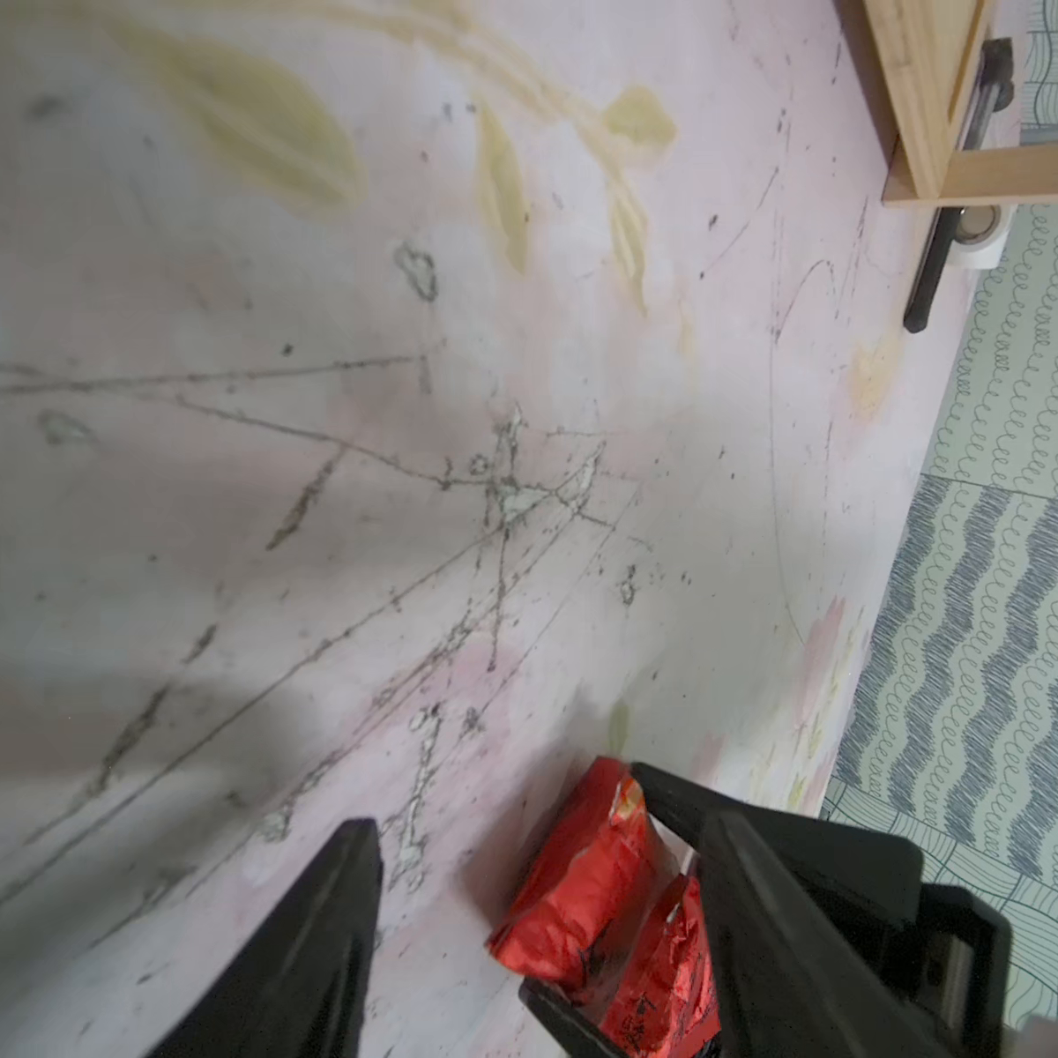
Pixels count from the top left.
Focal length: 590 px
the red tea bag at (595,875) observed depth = 6 inches
